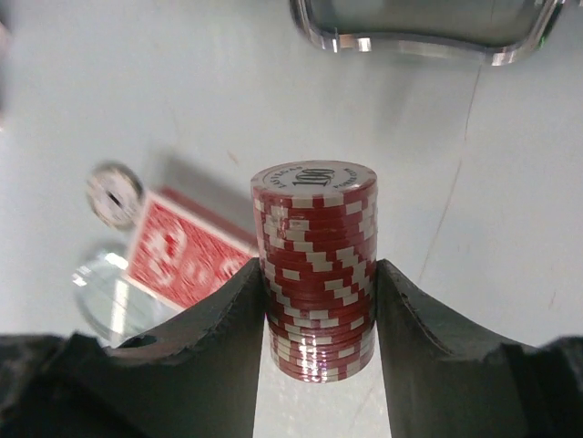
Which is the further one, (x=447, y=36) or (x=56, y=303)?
(x=56, y=303)

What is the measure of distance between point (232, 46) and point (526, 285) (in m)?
0.202

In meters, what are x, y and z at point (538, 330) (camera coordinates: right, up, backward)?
(0.135, -0.061, -0.202)

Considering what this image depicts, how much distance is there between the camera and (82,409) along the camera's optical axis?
0.142 feet

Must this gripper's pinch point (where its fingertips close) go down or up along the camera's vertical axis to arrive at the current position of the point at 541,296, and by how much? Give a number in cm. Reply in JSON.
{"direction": "down", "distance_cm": 2.3}

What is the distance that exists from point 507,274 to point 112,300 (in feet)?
0.851

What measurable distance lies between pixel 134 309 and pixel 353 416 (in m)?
0.168

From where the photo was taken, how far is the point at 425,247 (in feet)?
0.688

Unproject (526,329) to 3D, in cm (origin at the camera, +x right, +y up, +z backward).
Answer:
(12.9, -6.1, -20.4)

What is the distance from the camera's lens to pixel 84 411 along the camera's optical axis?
0.043 m

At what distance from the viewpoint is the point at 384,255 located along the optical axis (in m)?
0.219

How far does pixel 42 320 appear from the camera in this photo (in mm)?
323

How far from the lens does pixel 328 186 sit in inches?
4.70

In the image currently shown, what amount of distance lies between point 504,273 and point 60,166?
28.5 centimetres

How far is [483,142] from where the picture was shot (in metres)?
0.186

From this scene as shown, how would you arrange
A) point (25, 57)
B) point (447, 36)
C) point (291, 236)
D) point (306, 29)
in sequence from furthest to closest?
1. point (25, 57)
2. point (306, 29)
3. point (447, 36)
4. point (291, 236)

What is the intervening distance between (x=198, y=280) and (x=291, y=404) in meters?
0.111

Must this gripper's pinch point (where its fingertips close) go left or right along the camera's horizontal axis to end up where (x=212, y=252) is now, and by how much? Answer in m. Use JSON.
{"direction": "left", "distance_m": 0.056}

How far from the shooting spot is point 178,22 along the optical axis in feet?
0.719

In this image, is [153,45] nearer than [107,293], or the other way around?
[153,45]

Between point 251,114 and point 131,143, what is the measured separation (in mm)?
84

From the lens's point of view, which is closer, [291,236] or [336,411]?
[291,236]

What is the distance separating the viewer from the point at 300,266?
0.118 meters

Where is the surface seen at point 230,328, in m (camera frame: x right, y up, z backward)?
(-0.014, -0.025, -0.089)

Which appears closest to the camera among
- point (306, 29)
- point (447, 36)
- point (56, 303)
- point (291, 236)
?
point (291, 236)

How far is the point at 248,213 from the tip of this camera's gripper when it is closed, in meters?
0.099

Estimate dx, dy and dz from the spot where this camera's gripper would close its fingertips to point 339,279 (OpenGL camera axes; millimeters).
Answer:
(4, 0, 29)
